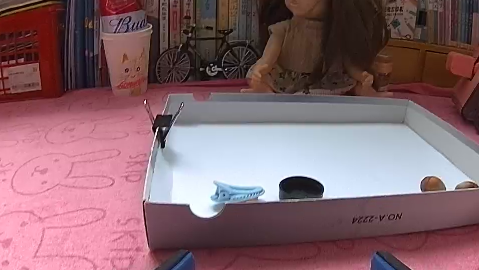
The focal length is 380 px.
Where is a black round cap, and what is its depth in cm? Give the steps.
Location: (301, 187)
Opposite edges: (279, 188), (323, 186)
Size in the image = sqrt((323 - 279)**2 + (188 - 186)**2) = 44 px
Physical size ~ 3.4 cm
Distance = focal length * physical size / size in the image = 380 * 3.4 / 44 = 29.4 cm
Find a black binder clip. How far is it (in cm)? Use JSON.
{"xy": [162, 123], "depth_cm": 31.7}
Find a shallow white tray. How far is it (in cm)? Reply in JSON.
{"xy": [328, 219], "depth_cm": 23.5}
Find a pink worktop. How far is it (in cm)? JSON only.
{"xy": [36, 201], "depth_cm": 25.2}
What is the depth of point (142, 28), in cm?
47.7
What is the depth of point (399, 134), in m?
0.440
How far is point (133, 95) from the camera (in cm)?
51.5
